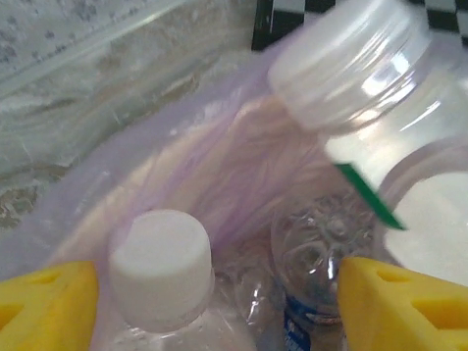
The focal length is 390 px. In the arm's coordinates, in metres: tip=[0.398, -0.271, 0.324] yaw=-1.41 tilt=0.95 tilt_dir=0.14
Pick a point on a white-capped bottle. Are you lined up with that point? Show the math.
White-capped bottle: pixel (160, 265)
Spot straight below the gripper: (214, 288)
Gap right in the image ≈ -0.014 m
Gap up in the image ≈ 0.004 m
Image right, in the arm's axes = (cos(yaw), sin(yaw)) = (cos(-1.41), sin(-1.41)) = (0.160, -0.987)
Image up, in the arm's axes = (-sin(yaw), cos(yaw)) = (0.987, 0.160)
Move = gap right × image right + gap up × image up = -0.014 × (0.160, -0.987) + 0.004 × (0.987, 0.160) = (0.002, 0.014) m
New position = tip + move = (0.398, -0.271) + (0.002, 0.014) = (0.400, -0.257) m
Length of the move = √(0.002² + 0.014²) = 0.014 m
Lined up (within 0.02 m)? 0.014 < 0.02, so yes
